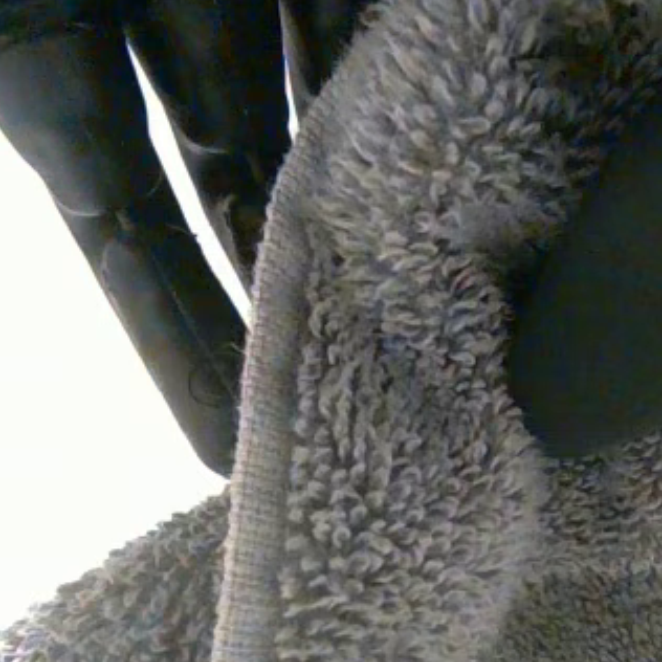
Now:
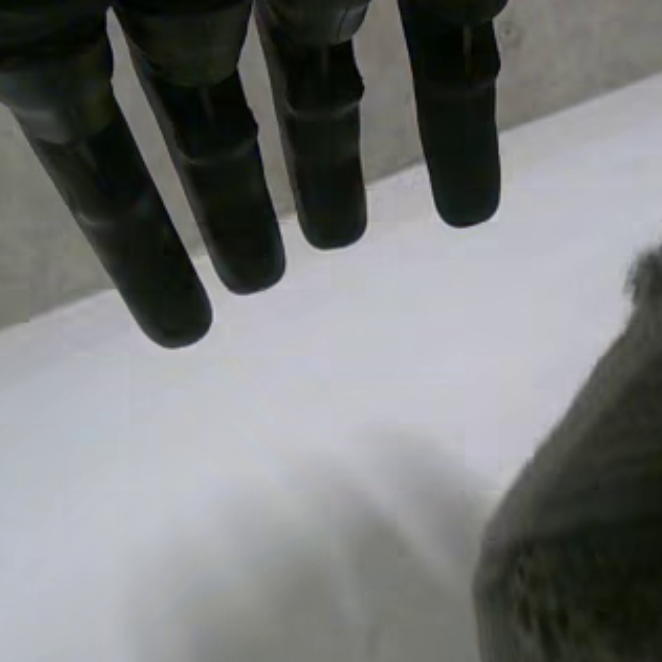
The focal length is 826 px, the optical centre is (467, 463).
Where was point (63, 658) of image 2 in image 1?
out of view
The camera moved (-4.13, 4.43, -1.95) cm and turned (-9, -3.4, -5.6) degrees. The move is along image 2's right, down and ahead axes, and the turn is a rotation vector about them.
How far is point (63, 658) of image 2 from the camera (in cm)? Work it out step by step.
Match in image 1: out of view, so can't triangulate
Depth by eye ≈ 32.6 cm
